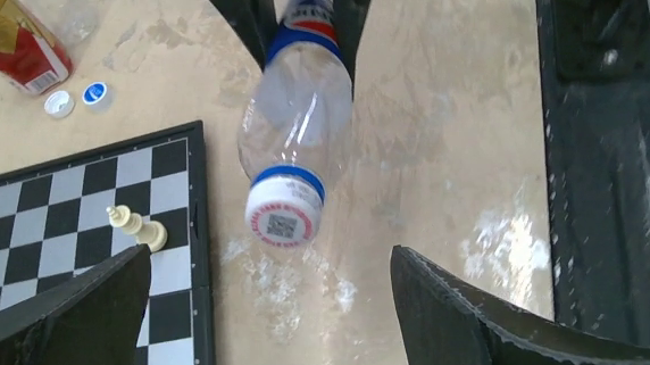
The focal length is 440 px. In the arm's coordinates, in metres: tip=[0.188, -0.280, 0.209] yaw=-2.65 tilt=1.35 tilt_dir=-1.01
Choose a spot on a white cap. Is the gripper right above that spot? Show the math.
White cap: pixel (284, 205)
Going straight down, the gripper lands at: (359, 345)
Offset right in the picture ≈ 0.003 m
Offset up in the picture ≈ 0.023 m
Picture right, in the arm's axes = (cos(yaw), sin(yaw)) = (cos(-2.65), sin(-2.65)) = (-0.882, -0.472)
Picture up, in the arm's axes = (-sin(yaw), cos(yaw)) = (0.472, -0.882)
Move = offset right × picture right + offset up × picture up = 0.003 × (-0.882, -0.472) + 0.023 × (0.472, -0.882) = (0.008, -0.022) m
New position = tip + move = (0.188, -0.280) + (0.008, -0.022) = (0.196, -0.302) m
Length of the move = √(0.008² + (-0.022)²) = 0.023 m
Lined up (within 0.02 m)? 0.023 ≥ 0.02, so no
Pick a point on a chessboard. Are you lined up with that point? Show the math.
Chessboard: pixel (7, 238)
Going straight down, the gripper lands at: (359, 345)
Offset right in the picture ≈ -0.313 m
Offset up in the picture ≈ 0.103 m
Picture right, in the arm's axes = (cos(yaw), sin(yaw)) = (cos(-2.65), sin(-2.65)) = (-0.882, -0.472)
Picture up, in the arm's axes = (-sin(yaw), cos(yaw)) = (0.472, -0.882)
Move = offset right × picture right + offset up × picture up = -0.313 × (-0.882, -0.472) + 0.103 × (0.472, -0.882) = (0.325, 0.057) m
New position = tip + move = (0.188, -0.280) + (0.325, 0.057) = (0.513, -0.223) m
Length of the move = √(0.325² + 0.057²) = 0.330 m
Lined up (within 0.02 m)? 0.330 ≥ 0.02, so no
